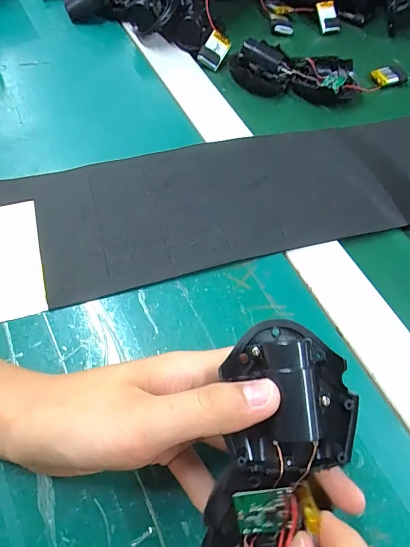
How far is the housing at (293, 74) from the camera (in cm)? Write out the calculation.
Edge pixels: (228, 61), (354, 88)
Physical size ≈ 11.7 cm
Size in the image = √((354 − 228)² + (88 − 61)²) = 129 px
Focal length ≈ 370 px
Depth = focal length × physical size / size in the image = 370 × 11.7 / 129 = 33.6 cm
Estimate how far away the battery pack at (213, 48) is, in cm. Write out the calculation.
Edge pixels: (223, 35), (203, 66)
Physical size ≈ 3.5 cm
Size in the image = √((223 − 203)² + (66 − 35)²) = 37 px
Depth = focal length × physical size / size in the image = 370 × 3.5 / 37 = 35.0 cm
